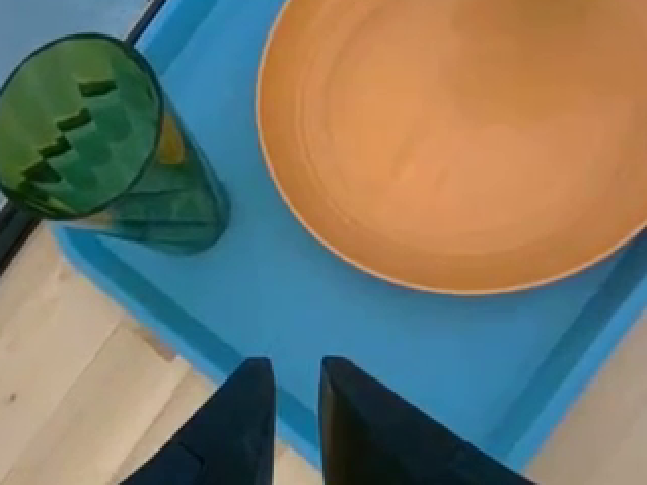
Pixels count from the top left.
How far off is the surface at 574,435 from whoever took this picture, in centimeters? 38.0 cm.
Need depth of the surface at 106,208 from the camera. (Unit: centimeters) 27.7 cm.
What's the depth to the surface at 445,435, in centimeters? 7.8 cm.
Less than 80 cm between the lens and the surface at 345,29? Yes.
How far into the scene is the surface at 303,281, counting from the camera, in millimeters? 418 mm.
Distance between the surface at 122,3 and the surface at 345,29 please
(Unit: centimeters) 126.8 cm.
